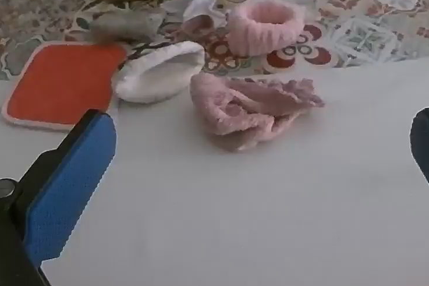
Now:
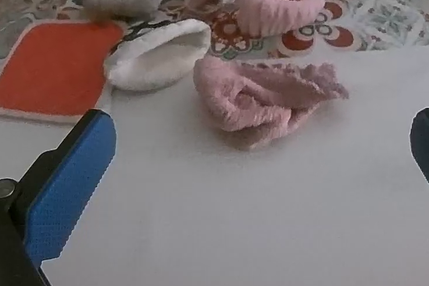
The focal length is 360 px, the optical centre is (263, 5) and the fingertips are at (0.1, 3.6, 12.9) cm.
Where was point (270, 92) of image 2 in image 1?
[256, 102]
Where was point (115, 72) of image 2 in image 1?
[122, 86]
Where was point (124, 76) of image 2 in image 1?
[130, 90]
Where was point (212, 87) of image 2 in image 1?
[206, 98]
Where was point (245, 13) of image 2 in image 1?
[235, 35]
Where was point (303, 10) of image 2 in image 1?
[285, 33]
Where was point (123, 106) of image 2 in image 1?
[127, 116]
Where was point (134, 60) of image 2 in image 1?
[139, 76]
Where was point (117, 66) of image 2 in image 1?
[124, 81]
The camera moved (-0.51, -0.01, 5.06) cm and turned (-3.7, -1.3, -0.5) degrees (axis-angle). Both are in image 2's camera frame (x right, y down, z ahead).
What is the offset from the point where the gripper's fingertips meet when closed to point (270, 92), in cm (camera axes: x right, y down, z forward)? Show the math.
In image 1: (256, 102)
Lens distortion: too large to triangulate
Depth ≈ 28.3 cm
Right of the camera = (x − centre x) × depth / focal length = (270 − 263) × 28.3 / 360 = 0.6 cm
Down from the camera = (y − centre y) × depth / focal length = (92 − 5) × 28.3 / 360 = 6.8 cm
Offset = (right, down, depth) − fingertips = (0.6, 6.8, 28.3) − (0.1, 3.6, 12.9) = (0.5, 3.2, 15.4) cm
Would closing now pinch that exact spot? no
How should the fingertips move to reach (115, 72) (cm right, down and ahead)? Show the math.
In image 1: (122, 86)
Lens distortion: large, but it mostly cancels out here
Without the rotation = (122, 86) rotated by (3.7, 1.3, 0.5) degrees = (132, 60)
Shift in x = 132 − 115 = 17 px
Pixels from centre = 132 − 263 = -131 px
Depth = (focal length × move right − pixels from centre × move ahead) / shift = (360 × (-0.51) − (-131) × 5.06) / 17 = (-183.6 − (-662.86)) / 17 = 479.26 / 17 = 28.2 cm
Right of the camera ≈ -12.5 cm
Down from the camera ≈ 5.6 cm
Offset = (right, down, depth) − fingertips = (-12.5, 5.6, 28.2) − (0.1, 3.6, 12.9) = (-12.6, 2.0, 15.3) cm
Would closing now pinch that exact spot? no
